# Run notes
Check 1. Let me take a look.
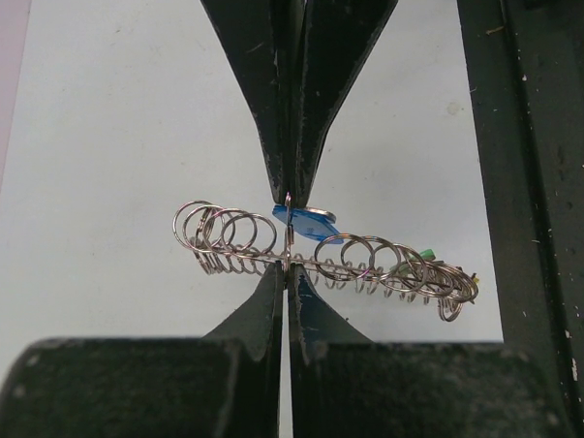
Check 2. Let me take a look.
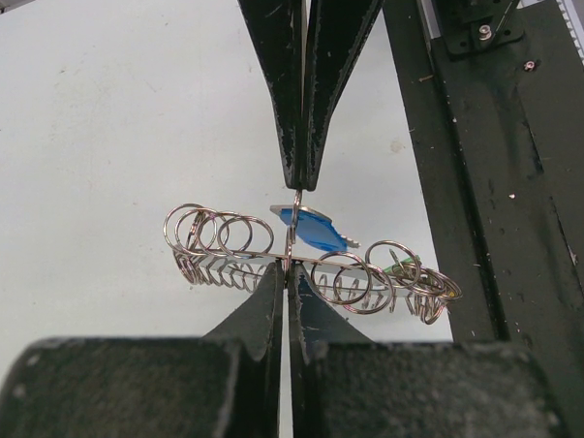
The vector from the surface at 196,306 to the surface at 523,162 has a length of 34.4 centimetres.
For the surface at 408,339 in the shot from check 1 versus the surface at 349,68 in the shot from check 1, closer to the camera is the surface at 349,68 in the shot from check 1.
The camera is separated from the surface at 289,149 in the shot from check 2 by 13.6 centimetres.
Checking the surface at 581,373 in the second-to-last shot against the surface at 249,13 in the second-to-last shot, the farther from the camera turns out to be the surface at 581,373 in the second-to-last shot.
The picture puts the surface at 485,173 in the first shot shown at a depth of 32.9 centimetres.
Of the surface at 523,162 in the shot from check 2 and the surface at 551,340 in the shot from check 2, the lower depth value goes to the surface at 551,340 in the shot from check 2.
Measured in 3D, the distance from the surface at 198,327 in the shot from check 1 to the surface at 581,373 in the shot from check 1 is 34.3 centimetres.
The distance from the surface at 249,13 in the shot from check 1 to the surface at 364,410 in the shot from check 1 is 8.7 centimetres.
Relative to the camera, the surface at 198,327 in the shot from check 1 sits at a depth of 41.3 centimetres.
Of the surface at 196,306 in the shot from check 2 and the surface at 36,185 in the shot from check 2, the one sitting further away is the surface at 36,185 in the shot from check 2.
